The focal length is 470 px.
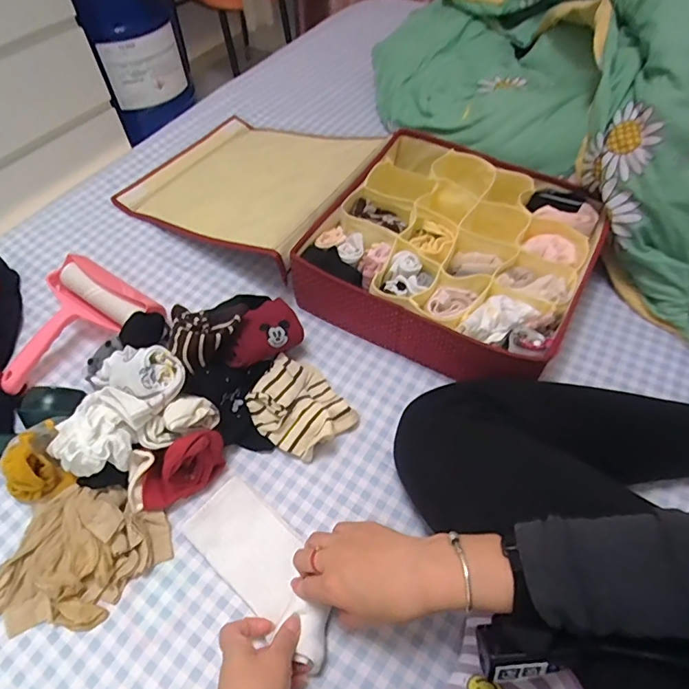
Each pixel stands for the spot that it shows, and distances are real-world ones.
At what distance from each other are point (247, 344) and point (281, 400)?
0.260 ft

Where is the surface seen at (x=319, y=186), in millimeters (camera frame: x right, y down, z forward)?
(-37, -234, 699)

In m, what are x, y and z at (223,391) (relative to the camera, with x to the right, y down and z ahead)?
(-0.144, 0.056, 0.559)

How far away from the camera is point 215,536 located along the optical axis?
1.582 ft

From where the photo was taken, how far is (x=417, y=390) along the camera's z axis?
23.65 inches

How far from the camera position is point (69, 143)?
146.0 cm

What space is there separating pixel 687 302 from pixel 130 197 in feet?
2.858

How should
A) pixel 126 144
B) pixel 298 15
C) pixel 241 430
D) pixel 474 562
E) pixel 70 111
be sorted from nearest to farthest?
1. pixel 474 562
2. pixel 241 430
3. pixel 70 111
4. pixel 126 144
5. pixel 298 15

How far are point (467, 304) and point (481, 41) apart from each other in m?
0.549

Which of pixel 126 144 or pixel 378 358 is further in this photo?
pixel 126 144

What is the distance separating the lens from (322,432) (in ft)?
1.737

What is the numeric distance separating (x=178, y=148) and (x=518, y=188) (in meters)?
0.631

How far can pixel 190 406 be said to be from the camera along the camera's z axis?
1.599ft

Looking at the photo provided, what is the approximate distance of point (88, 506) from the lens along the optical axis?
47.2 cm

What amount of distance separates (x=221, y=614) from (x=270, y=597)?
0.170 feet

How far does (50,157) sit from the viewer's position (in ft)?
4.710

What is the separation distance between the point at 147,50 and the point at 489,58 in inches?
47.35

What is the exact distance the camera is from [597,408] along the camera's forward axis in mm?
538

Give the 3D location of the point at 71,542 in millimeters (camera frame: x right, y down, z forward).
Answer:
(-268, 195, 463)

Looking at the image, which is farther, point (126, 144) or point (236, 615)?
point (126, 144)

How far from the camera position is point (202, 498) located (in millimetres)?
526

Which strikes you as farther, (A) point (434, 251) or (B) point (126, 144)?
(B) point (126, 144)

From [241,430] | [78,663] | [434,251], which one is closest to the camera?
[78,663]
